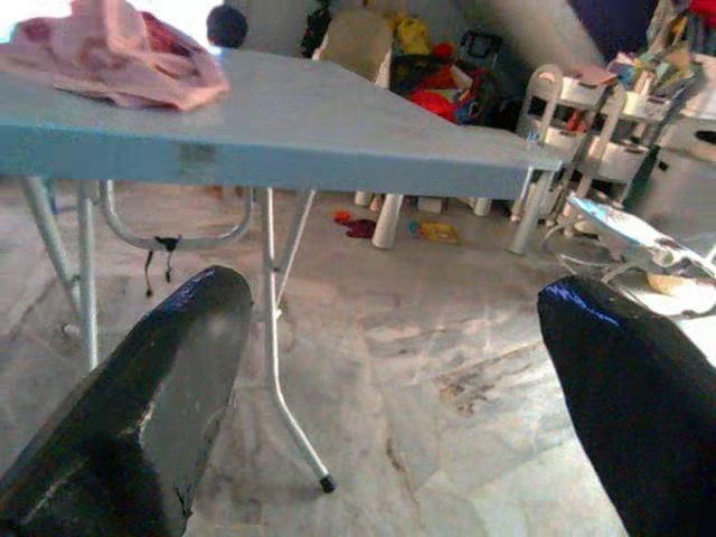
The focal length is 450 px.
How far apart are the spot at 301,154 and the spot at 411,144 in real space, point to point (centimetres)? ~12.4 centimetres
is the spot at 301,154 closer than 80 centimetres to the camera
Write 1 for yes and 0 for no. 1
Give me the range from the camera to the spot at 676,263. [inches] Looks like 62.0 inches.
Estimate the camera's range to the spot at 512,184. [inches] 20.0 inches from the camera.
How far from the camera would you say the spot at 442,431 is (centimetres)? 104.7 centimetres, roughly.
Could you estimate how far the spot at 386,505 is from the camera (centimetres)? 87.3 centimetres.
